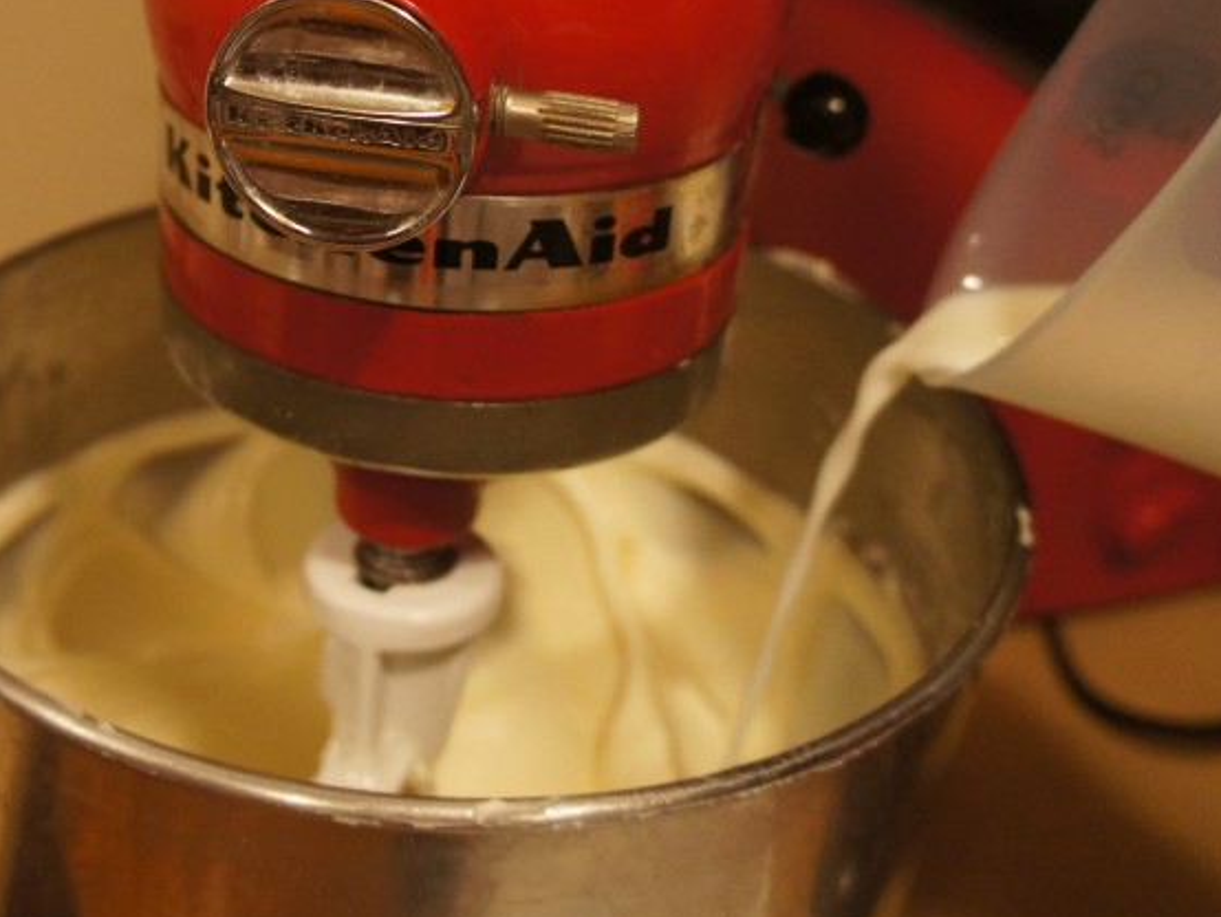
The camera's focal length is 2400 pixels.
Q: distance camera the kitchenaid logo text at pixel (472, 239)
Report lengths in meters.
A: about 0.390 meters
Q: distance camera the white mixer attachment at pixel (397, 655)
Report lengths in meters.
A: about 0.468 meters
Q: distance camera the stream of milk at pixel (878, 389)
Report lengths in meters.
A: about 0.489 meters
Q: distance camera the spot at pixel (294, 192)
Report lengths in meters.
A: about 0.377 meters
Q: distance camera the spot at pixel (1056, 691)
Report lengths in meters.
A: about 0.626 meters
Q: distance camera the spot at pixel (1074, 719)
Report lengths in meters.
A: about 0.615 meters
